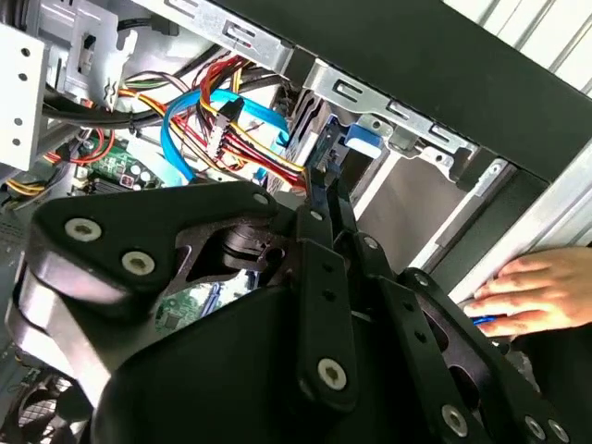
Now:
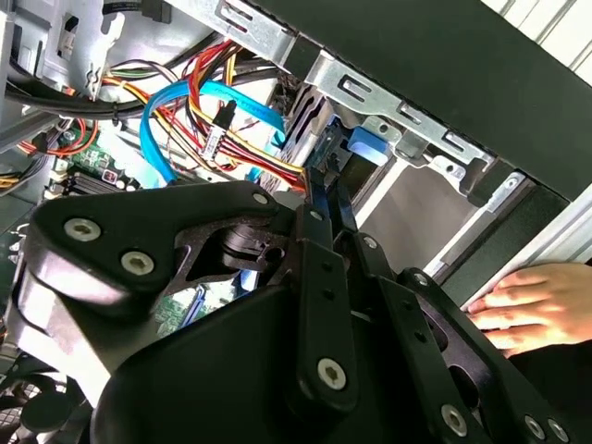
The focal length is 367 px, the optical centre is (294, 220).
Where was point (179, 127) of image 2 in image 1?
[191, 133]
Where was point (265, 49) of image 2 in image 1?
[267, 60]
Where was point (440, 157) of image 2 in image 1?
[429, 148]
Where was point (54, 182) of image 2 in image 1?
[76, 189]
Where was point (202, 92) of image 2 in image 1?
[211, 100]
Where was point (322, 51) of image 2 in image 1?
[317, 59]
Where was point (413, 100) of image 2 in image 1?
[399, 99]
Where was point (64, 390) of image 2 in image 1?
hidden
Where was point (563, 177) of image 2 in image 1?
[541, 161]
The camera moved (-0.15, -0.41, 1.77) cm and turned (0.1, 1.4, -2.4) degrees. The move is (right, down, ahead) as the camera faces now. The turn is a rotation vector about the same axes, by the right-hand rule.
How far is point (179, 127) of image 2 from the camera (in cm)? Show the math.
In image 1: (191, 133)
Lens distortion: small
With the camera's turn undone = (191, 133) rotated by (-0.1, -1.4, 2.4) degrees = (185, 129)
Disparity in x = 185 - 179 = 6 px, too small to triangulate
Depth by eye ≈ 22.7 cm
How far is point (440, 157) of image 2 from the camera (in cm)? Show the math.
In image 1: (429, 148)
Lens distortion: small
With the camera's turn undone = (429, 148) rotated by (-0.1, -1.4, 2.4) degrees = (422, 155)
Disparity in x = 422 - 440 = -18 px
Pixels from centre = 422 - 294 = 128 px
Depth = (focal length * move right - pixels from centre * move ahead) / disparity = (367 * (-0.15) - 128 * 1.77) / (-18) = (-55.05 - 226.56) / (-18) = -281.61 / (-18) = 15.6 cm
